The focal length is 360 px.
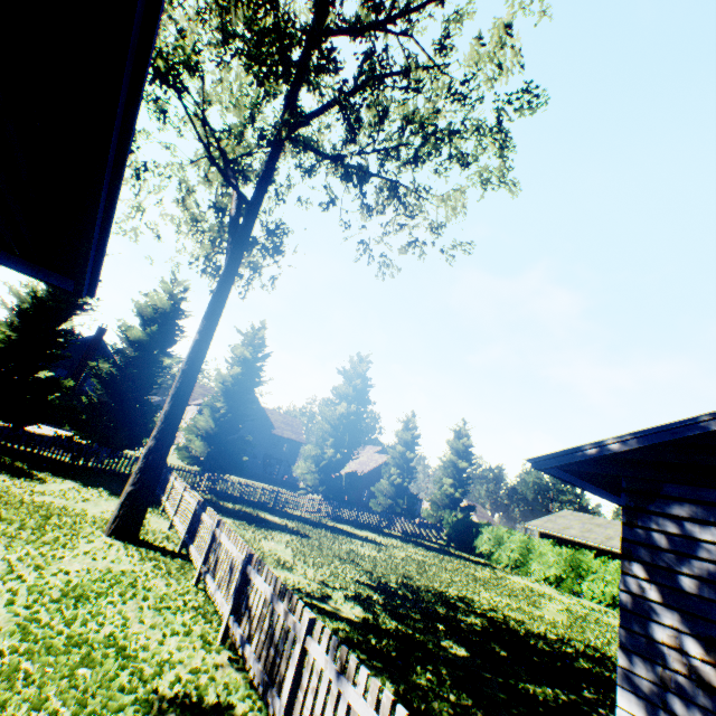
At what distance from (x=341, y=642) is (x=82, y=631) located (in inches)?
183

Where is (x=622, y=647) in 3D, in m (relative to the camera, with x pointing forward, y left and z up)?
(4.99, -3.69, -4.03)

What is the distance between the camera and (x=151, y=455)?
1038cm

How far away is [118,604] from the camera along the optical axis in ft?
20.9

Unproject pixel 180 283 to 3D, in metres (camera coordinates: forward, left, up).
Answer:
(23.20, 11.49, 4.82)

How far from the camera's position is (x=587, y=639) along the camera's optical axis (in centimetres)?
1312

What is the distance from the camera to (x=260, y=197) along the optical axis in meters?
12.0

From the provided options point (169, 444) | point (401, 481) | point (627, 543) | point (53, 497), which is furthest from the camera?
point (401, 481)

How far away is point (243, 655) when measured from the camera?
544cm

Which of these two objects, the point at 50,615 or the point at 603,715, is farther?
the point at 603,715

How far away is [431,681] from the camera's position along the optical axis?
6.84 metres

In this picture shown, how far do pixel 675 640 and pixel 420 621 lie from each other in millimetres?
6985

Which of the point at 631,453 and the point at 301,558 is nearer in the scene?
the point at 631,453

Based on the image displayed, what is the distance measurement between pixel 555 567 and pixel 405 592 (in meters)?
18.6

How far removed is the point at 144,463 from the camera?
10297mm

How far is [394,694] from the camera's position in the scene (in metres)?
6.07

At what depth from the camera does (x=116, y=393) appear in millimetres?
19984

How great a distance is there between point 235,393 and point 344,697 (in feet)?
76.8

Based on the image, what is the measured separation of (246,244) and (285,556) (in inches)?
439

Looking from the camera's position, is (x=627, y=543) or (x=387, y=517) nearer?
(x=627, y=543)

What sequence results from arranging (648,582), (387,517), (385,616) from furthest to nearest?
(387,517) → (385,616) → (648,582)

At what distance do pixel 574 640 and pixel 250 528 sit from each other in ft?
42.3

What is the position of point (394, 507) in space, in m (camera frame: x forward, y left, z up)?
(31.38, -3.19, -13.09)
